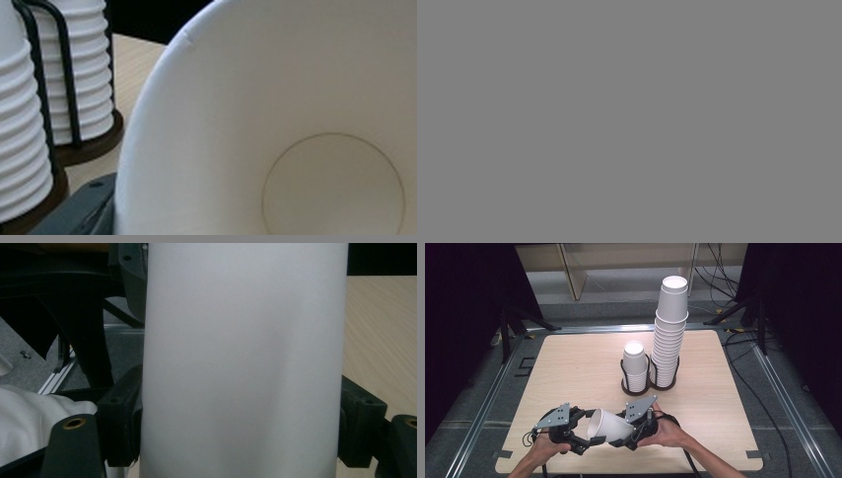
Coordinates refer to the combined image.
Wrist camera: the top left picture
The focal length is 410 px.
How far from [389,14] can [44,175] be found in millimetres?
255

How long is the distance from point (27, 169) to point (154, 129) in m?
0.21

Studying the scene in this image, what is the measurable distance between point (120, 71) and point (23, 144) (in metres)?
0.26

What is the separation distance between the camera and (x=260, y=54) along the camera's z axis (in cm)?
8.6

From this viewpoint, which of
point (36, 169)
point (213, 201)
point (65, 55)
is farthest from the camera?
point (65, 55)

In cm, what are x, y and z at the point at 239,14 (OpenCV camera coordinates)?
(0.6, -1.9, 7.8)

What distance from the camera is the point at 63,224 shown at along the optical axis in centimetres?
7.3

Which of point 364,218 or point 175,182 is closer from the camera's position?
point 175,182

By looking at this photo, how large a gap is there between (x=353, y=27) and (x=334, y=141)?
42 millimetres

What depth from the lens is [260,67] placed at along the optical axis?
0.09 metres

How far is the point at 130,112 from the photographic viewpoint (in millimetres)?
417

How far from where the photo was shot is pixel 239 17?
79mm

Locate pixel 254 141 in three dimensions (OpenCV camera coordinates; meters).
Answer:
(0.012, 0.006, 0.103)

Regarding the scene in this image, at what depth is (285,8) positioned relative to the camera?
0.256 ft

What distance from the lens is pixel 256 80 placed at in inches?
3.55

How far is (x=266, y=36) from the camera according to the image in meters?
0.08

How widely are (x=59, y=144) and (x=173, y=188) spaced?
0.882 feet

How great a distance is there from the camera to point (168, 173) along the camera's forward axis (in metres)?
0.09

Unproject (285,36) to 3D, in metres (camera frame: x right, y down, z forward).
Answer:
(0.016, -0.016, 0.083)

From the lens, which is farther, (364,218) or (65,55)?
(65,55)

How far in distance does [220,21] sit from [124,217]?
0.134ft

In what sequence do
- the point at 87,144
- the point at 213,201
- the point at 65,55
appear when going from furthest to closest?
the point at 87,144, the point at 65,55, the point at 213,201
